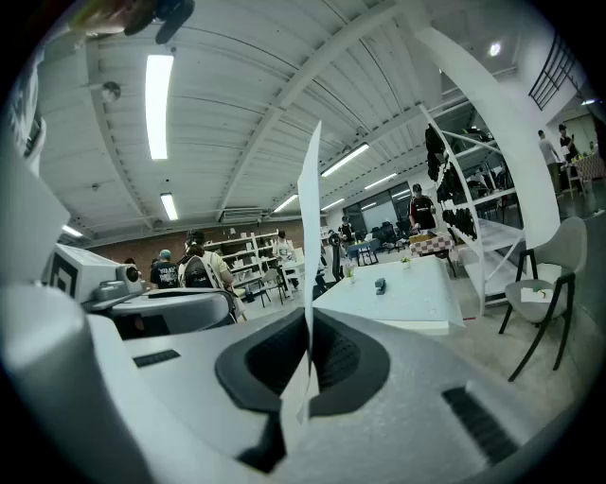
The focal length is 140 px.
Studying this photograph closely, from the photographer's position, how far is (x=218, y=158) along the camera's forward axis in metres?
2.148

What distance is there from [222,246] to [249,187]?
79.89 inches

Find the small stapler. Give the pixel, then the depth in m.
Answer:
[379,285], 0.616 m

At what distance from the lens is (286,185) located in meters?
4.073

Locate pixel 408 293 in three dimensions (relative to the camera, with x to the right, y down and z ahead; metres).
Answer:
(0.441, 0.238, 0.507)

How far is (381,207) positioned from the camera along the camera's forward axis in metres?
5.346

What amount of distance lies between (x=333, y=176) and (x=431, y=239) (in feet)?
11.041

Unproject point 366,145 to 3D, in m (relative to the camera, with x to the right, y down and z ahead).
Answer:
(1.181, -1.781, 2.318)

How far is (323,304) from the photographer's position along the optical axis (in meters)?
0.700

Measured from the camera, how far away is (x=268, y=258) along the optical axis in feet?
15.471

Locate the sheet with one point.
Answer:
(310, 218)

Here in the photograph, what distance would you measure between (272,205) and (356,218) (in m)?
3.385

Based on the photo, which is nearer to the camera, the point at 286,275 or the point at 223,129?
the point at 223,129

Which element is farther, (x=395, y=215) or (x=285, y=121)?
(x=395, y=215)

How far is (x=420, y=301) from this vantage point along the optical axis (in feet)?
1.375

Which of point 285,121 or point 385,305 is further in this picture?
point 285,121

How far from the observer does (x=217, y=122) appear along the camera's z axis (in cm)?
147.1

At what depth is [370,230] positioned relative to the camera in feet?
18.901

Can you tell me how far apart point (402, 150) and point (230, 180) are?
4.798 meters
